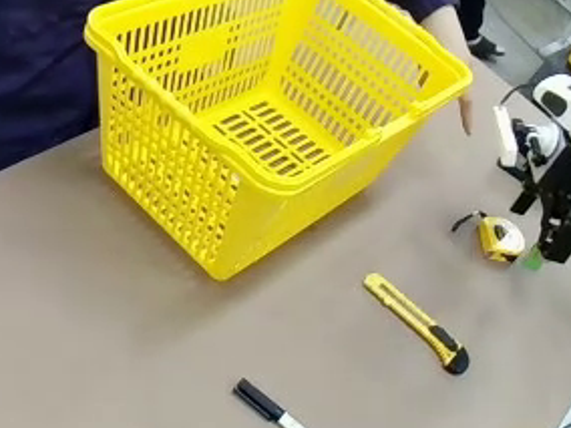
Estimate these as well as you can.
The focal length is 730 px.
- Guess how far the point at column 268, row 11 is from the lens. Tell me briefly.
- Close to 83.4 centimeters.
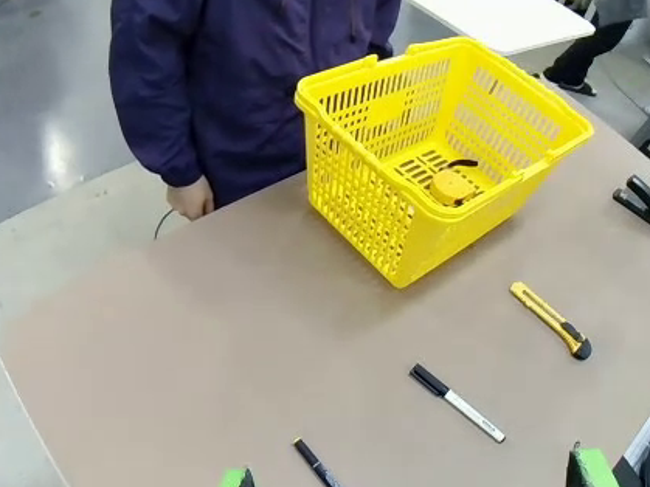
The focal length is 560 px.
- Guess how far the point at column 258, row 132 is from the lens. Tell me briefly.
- Close to 78.4 centimeters.
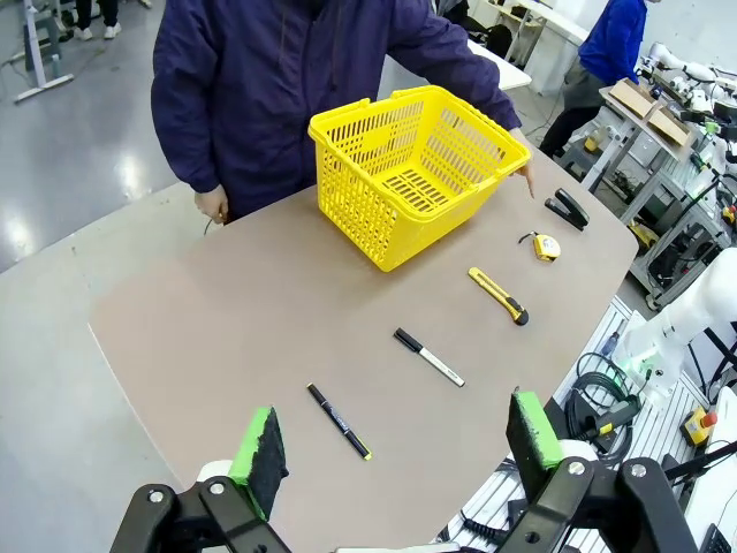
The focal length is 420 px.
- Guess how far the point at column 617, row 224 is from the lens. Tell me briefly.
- Close to 102.5 centimeters.
